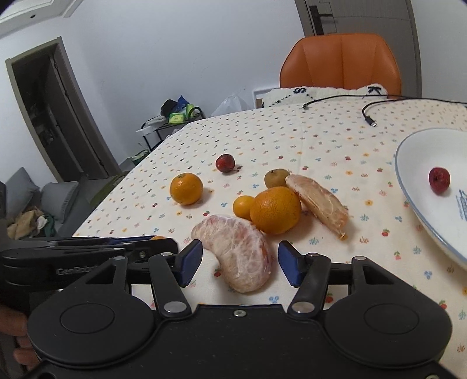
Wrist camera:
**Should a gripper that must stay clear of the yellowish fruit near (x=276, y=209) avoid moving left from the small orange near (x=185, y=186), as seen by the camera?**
no

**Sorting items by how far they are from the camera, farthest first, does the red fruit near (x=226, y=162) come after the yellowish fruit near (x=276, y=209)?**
no

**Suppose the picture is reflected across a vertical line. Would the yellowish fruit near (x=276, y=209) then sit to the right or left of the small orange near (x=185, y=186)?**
left

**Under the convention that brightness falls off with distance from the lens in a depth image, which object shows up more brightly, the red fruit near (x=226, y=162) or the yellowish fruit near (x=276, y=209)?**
the yellowish fruit

